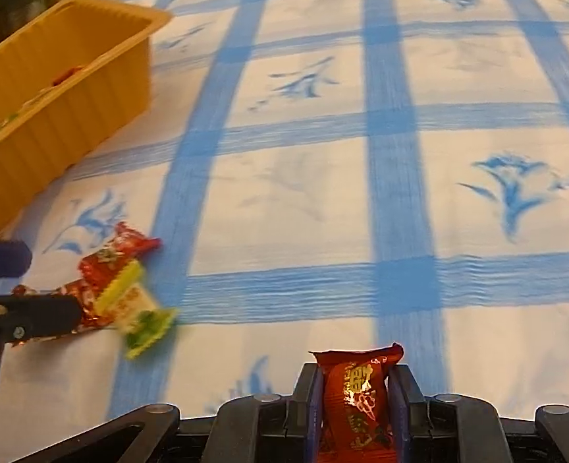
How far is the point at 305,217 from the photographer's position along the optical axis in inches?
9.63

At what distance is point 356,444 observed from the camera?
12.4 centimetres

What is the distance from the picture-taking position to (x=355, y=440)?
0.124m

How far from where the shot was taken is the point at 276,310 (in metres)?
0.215

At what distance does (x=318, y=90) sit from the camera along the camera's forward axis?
12.35 inches

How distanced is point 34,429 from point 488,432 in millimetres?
213

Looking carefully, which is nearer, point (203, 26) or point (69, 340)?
point (69, 340)

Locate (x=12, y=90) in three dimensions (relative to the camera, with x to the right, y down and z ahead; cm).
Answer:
(-26.7, -13.6, 41.1)

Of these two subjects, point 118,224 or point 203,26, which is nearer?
point 118,224

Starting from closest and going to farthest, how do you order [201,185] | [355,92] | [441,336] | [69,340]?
[441,336]
[69,340]
[201,185]
[355,92]

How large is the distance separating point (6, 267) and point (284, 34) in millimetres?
274

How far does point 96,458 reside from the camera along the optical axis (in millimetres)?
75

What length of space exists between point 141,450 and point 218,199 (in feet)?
0.662

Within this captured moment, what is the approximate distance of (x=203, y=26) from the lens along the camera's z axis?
0.426 meters

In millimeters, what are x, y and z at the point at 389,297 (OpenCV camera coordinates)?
(44, 28, 205)

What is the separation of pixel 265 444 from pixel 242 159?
0.707ft

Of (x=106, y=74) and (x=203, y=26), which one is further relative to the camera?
(x=203, y=26)

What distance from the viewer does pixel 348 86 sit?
0.310m

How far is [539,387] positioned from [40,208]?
311 mm

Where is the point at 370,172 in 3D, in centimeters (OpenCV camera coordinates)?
(4.5, -3.1, 25.4)

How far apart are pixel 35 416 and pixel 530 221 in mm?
257

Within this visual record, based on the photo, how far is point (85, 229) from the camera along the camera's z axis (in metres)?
0.282

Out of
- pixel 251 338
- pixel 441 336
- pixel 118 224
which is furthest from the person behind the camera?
pixel 118 224
